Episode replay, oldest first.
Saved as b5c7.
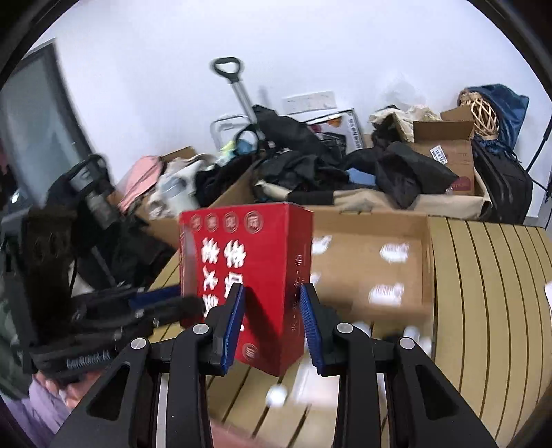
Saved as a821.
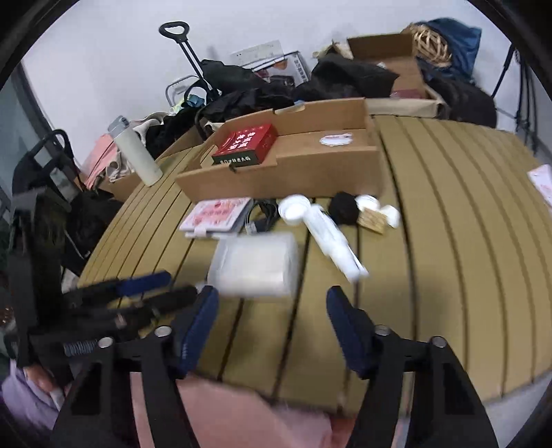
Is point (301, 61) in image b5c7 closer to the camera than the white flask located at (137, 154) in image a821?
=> No
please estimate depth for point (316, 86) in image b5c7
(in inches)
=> 30.1 inches
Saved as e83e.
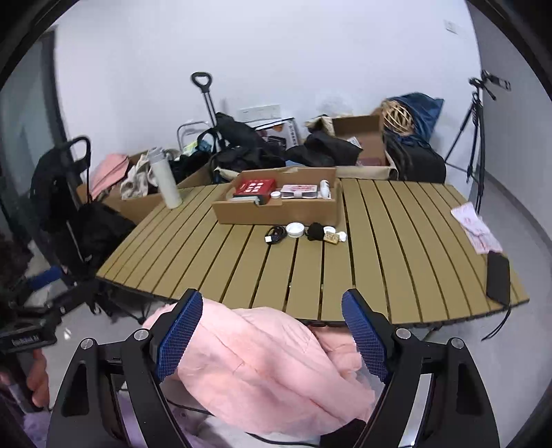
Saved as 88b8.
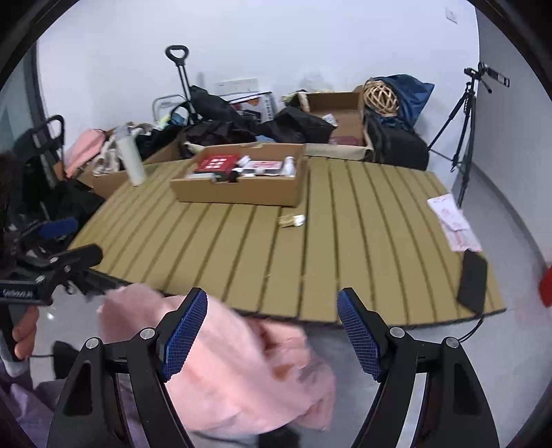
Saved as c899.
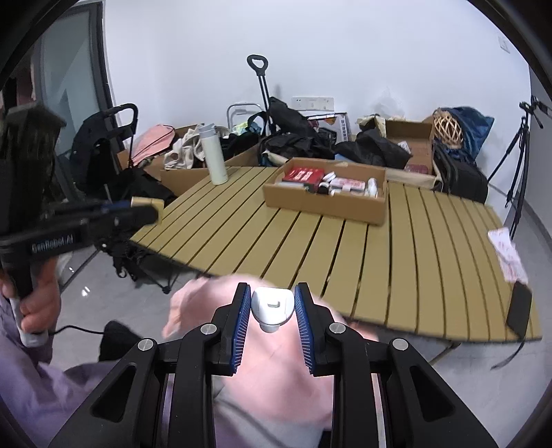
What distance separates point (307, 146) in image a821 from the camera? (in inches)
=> 14.6 inches
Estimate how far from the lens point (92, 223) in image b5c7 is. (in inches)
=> 30.5 inches
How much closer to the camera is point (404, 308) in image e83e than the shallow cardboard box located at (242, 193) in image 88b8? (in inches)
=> 6.7 inches
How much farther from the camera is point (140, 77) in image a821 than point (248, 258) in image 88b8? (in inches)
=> 19.2 inches
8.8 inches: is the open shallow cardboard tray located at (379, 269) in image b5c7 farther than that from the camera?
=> Yes
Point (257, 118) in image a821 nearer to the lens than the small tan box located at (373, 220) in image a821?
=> No
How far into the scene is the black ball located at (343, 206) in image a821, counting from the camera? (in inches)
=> 8.9 inches
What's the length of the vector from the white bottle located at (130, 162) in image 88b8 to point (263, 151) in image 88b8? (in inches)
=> 17.8 inches
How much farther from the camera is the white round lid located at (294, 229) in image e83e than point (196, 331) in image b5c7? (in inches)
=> 15.8 inches
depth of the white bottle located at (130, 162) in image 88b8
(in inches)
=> 22.5 inches
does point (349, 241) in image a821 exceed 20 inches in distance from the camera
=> No
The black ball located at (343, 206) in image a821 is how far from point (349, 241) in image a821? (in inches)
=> 1.6 inches
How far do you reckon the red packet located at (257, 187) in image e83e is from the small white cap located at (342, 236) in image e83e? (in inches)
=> 12.3 inches
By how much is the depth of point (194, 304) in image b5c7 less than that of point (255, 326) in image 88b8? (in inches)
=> 6.0 inches
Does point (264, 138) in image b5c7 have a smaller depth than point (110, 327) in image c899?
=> No
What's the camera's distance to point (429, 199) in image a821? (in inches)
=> 8.6 inches
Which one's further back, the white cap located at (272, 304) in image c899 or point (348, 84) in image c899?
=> Point (348, 84) in image c899
